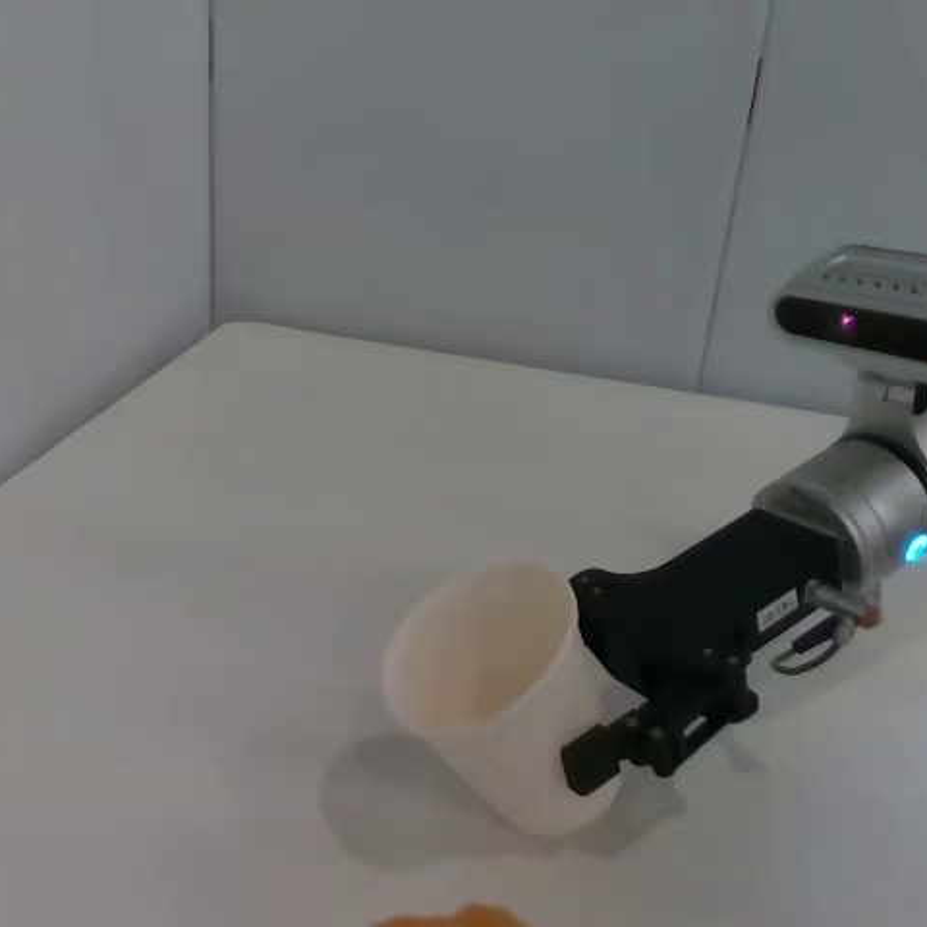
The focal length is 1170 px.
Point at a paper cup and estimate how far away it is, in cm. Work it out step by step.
Location: (489, 684)
Edges: (454, 771), (578, 633)
Apparent span = √((578 − 454)² + (771 − 633)²) = 186 px
Physical span ≈ 6.7 cm
Depth = focal length × physical span / apparent span = 1170 × 6.7 / 186 = 42.1 cm
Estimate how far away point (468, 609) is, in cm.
45.2
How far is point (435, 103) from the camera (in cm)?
86.0
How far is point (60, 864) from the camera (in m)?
0.413
